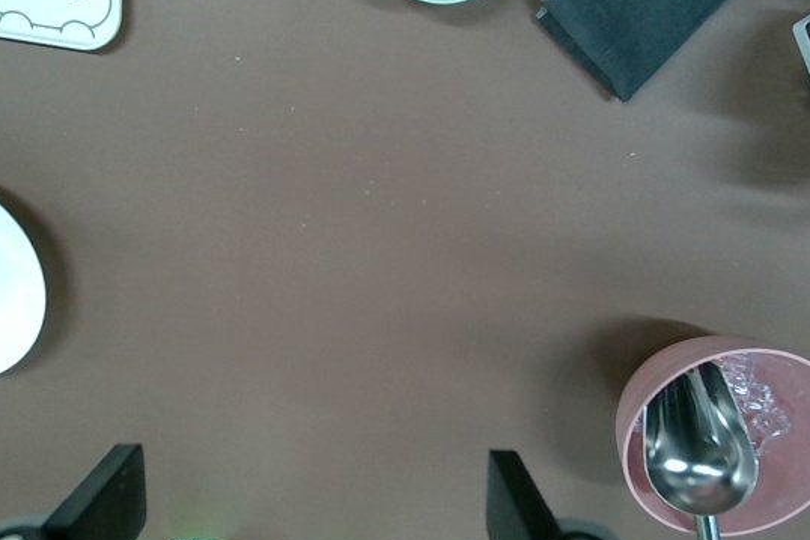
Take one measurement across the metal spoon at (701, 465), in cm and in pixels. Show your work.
Real size ≈ 9.8 cm
Edge pixels: (654, 487), (751, 443)
Size in the image = √((751 - 654)² + (487 - 443)²) = 107 px
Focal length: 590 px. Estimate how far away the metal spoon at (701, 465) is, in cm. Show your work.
Depth = focal length × real size / size in the image = 590 × 9.8 / 107 = 54.0 cm
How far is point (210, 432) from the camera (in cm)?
64.6
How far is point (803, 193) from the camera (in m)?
0.54
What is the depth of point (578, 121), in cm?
52.9
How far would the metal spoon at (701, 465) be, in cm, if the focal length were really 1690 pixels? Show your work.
Depth = focal length × real size / size in the image = 1690 × 9.8 / 107 = 154.8 cm
